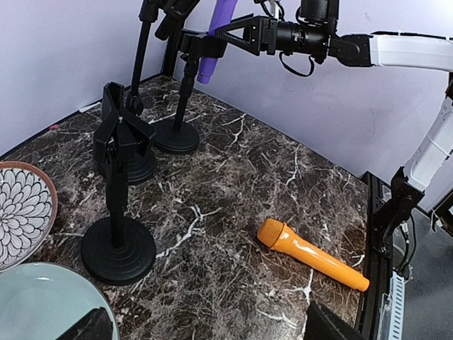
(1) If you crop this photo from the bottom edge upward, is the orange microphone at <275, 234> the last of the two to be cut away, compared with the glittery microphone at <209, 64>?
Solution: No
(2) If the robot grabbed at the view's centre and missed the patterned plate at <11, 196>, on which side of the patterned plate at <11, 196> did that attempt land, left or right?
Solution: Right
(3) If the image is covered over from the bottom upward, is the orange microphone at <275, 234> hidden before the glittery microphone at <209, 64>?
Solution: Yes
